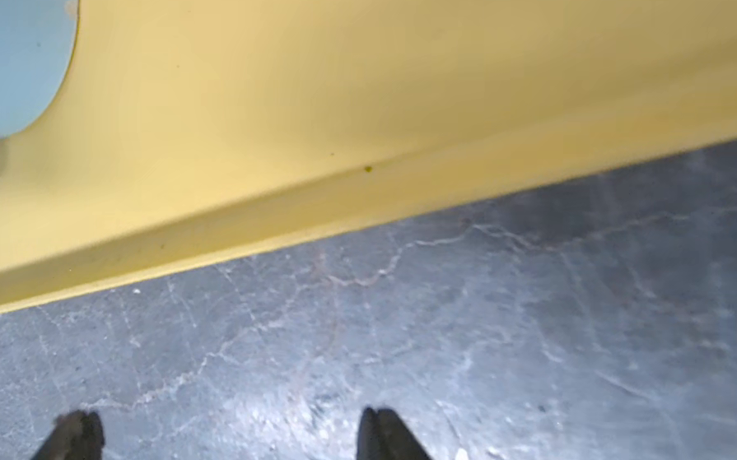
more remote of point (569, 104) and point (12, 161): Point (12, 161).
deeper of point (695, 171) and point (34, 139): Point (34, 139).
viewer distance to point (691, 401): 130 mm.
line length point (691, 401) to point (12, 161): 187 mm.
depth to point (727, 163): 117 mm.
